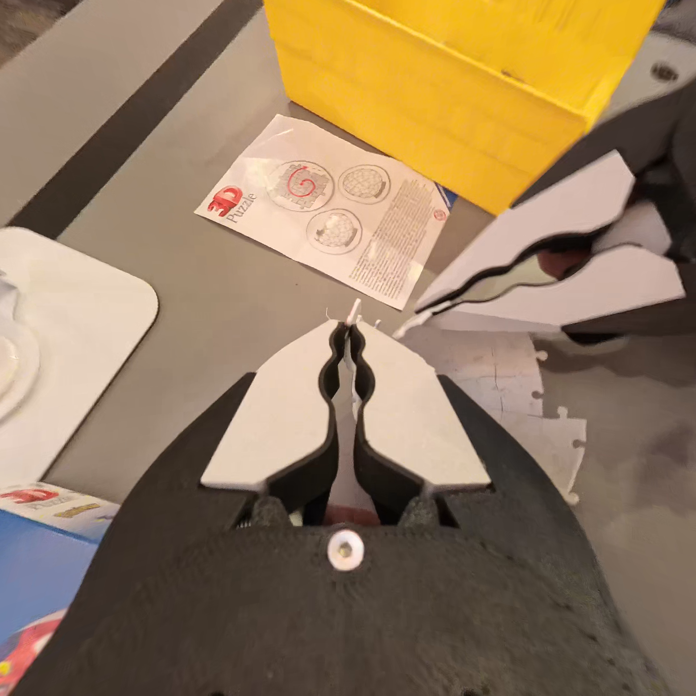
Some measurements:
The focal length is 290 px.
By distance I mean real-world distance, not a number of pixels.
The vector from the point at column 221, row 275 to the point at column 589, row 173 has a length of 24.6 cm.
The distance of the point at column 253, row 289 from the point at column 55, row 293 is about 15.4 cm.
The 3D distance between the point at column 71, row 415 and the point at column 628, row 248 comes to 33.2 cm.
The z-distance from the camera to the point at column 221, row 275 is 25.1 cm.
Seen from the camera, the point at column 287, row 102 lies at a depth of 31.7 cm.
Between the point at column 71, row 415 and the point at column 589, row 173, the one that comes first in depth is the point at column 589, row 173.
